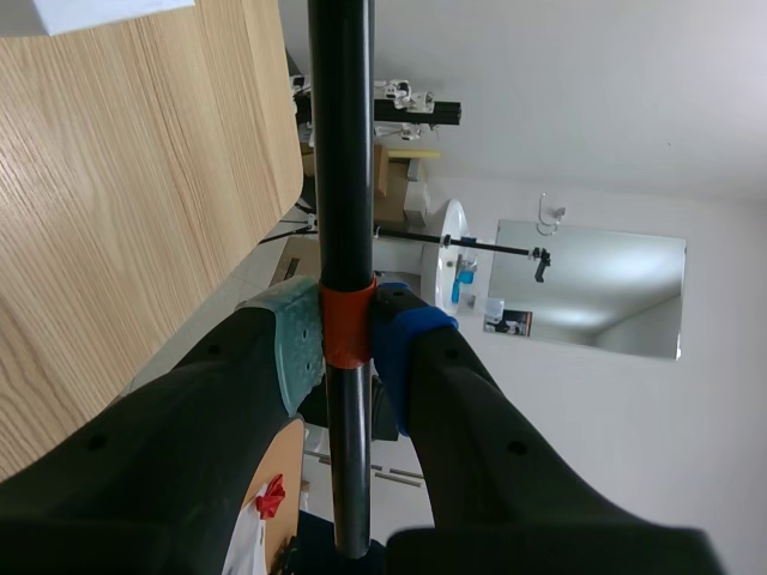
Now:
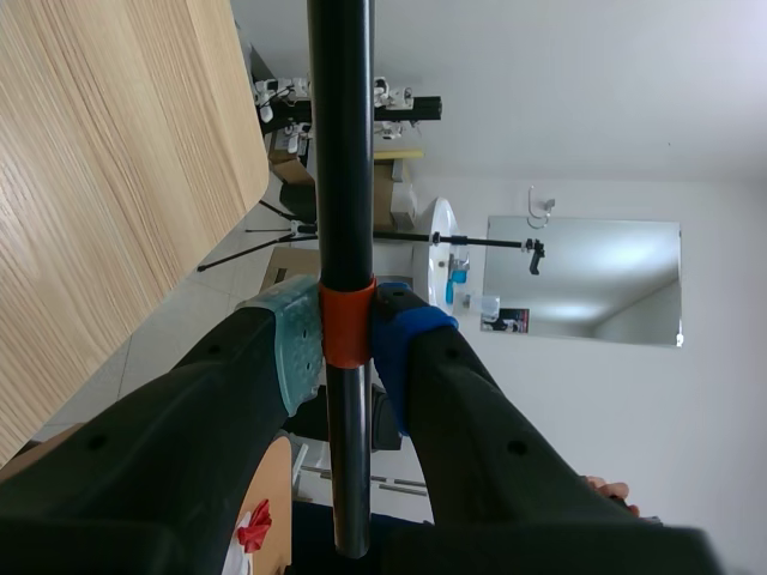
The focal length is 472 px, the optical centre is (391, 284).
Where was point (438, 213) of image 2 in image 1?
[449, 215]
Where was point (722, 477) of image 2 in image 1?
[708, 489]
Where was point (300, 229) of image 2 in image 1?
[315, 222]
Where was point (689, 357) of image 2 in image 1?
[686, 371]
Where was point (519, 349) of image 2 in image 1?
[521, 352]
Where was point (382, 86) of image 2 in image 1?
[405, 89]
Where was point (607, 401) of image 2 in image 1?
[602, 408]
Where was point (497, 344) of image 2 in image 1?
[499, 346]
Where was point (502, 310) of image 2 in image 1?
[506, 312]
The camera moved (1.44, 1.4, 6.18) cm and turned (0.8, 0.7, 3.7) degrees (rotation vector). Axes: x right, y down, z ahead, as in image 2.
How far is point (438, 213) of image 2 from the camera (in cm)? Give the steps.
In image 1: (449, 215)
Lens distortion: small
Without the rotation = (449, 215) rotated by (-0.8, -0.7, -3.7) degrees = (439, 218)
Parallax in y = 218 − 213 = 5 px, too small to triangulate
Depth ≈ 203.0 cm
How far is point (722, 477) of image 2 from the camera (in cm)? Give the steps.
In image 1: (708, 489)
Lens distortion: small
Without the rotation = (708, 489) rotated by (-0.8, -0.7, -3.7) degrees = (714, 474)
Parallax in x = 714 − 722 = -8 px, too small to triangulate
Depth ≈ 196.7 cm
